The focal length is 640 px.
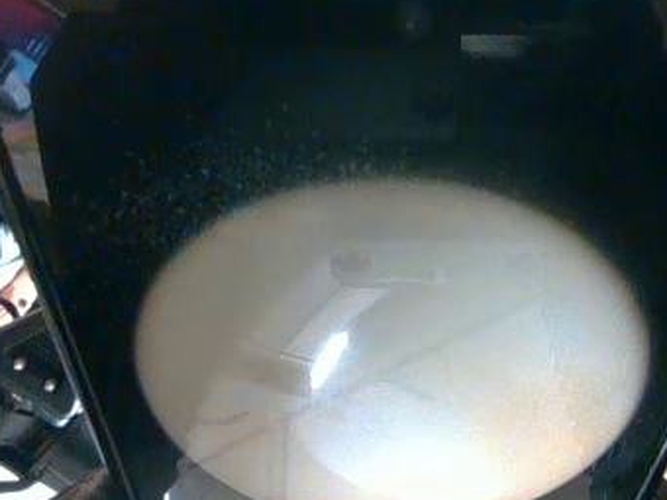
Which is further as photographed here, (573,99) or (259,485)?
(259,485)

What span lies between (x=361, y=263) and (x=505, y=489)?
3.8cm

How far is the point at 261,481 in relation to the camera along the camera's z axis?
3.11 inches

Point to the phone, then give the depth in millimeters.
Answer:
(391, 316), 65 millimeters

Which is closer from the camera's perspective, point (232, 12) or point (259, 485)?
point (232, 12)

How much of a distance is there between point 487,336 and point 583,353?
0.035 ft

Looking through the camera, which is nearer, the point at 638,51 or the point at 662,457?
the point at 638,51

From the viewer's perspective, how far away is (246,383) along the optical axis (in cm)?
7.0

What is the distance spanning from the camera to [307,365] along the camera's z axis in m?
0.068

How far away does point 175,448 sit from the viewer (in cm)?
7.7

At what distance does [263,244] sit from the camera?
0.061 metres

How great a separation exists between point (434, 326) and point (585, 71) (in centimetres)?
2.8

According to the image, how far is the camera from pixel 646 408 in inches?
2.68

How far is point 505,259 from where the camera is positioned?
60 millimetres

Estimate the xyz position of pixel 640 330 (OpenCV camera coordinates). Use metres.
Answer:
(0.032, 0.008, 0.063)

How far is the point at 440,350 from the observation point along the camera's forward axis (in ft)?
0.217

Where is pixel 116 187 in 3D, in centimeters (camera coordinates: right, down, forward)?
(-1.9, -0.6, 5.9)
